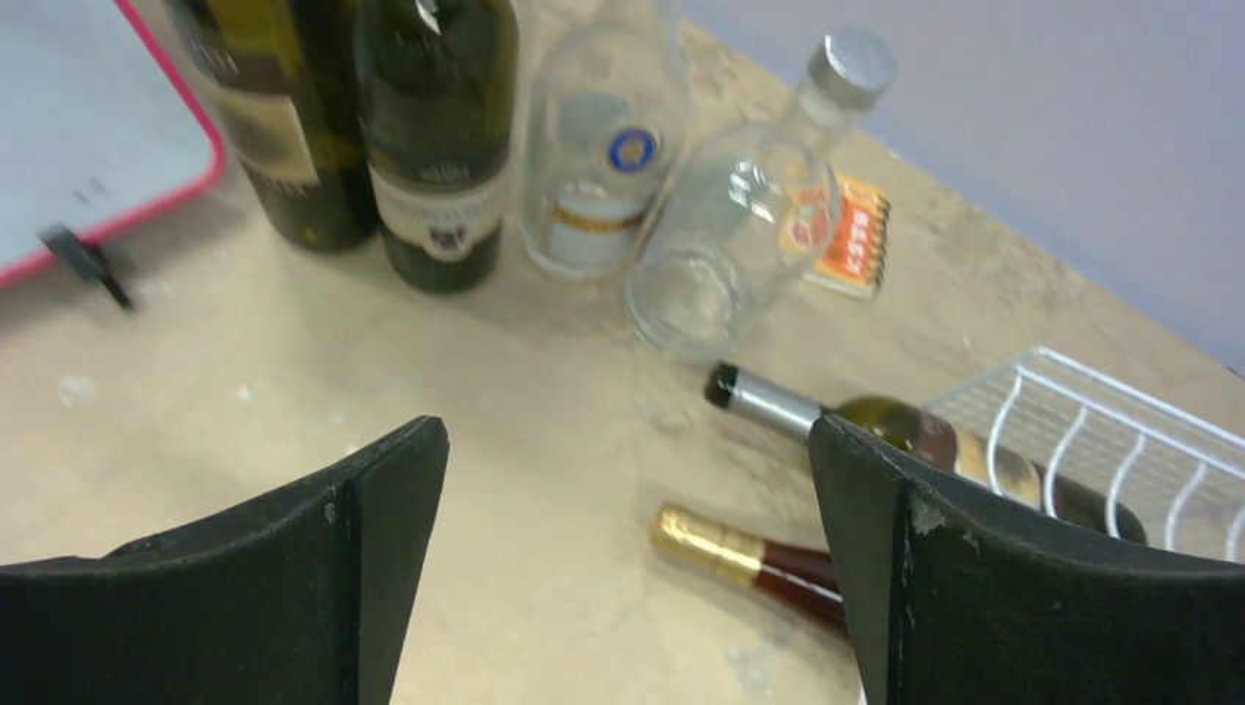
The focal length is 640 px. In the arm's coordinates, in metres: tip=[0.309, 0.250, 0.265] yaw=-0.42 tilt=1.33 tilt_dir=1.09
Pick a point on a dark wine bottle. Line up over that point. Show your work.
Dark wine bottle: at (784, 572)
Where the gripper would land: (530, 562)
Offset right in the image ≈ 0.139 m
Offset up in the image ≈ -0.008 m
Image right, in the arm's axes = (cos(yaw), sin(yaw)) = (cos(-0.42), sin(-0.42)) = (0.913, -0.408)
Image up, in the arm's axes = (-sin(yaw), cos(yaw)) = (0.408, 0.913)
Move = offset right × image right + offset up × image up = 0.139 × (0.913, -0.408) + (-0.008) × (0.408, 0.913) = (0.124, -0.064) m
Goal = tip + move = (0.309, 0.250) + (0.124, -0.064) = (0.433, 0.186) m
Distance to move = √(0.124² + (-0.064)²) = 0.140 m
Already lined up (within 0.02 m)? 0.140 ≥ 0.02, so no
